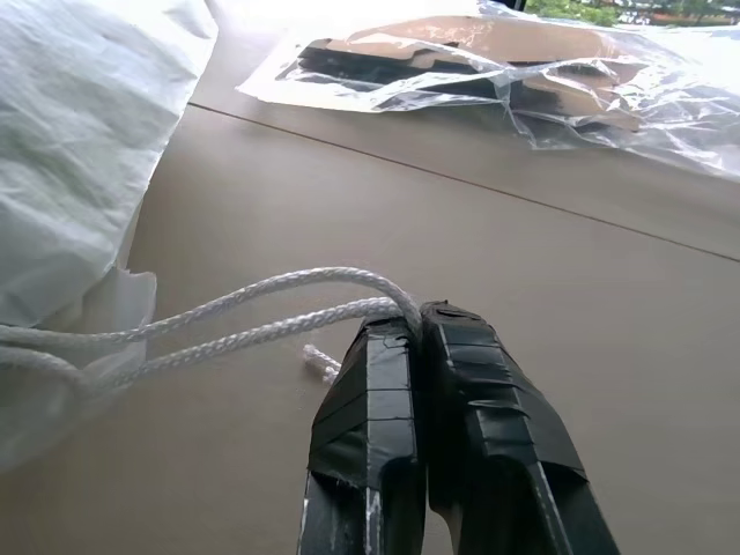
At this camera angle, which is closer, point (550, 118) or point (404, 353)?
point (404, 353)

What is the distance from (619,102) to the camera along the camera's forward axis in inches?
10.53

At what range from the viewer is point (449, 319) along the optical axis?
7.9cm

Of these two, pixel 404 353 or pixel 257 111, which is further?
pixel 257 111

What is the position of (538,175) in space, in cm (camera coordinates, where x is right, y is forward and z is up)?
(9.3, 24.0, 5.5)

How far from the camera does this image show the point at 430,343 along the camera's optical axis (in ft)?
0.248

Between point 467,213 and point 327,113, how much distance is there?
4.30 inches

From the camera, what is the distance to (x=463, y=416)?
6.1cm

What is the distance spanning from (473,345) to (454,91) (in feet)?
0.786

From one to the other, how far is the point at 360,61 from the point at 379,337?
26.2cm

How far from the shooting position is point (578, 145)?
266mm

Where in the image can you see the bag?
(81, 150)

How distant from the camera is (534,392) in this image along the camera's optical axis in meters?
0.066

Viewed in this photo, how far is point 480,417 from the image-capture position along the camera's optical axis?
60mm

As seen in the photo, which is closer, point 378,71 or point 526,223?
point 526,223

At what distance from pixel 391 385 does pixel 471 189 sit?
17.8 centimetres

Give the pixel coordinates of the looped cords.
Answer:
(231, 318)

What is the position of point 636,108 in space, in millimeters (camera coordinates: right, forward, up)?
(162, 267, 101)

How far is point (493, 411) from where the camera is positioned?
2.40 inches
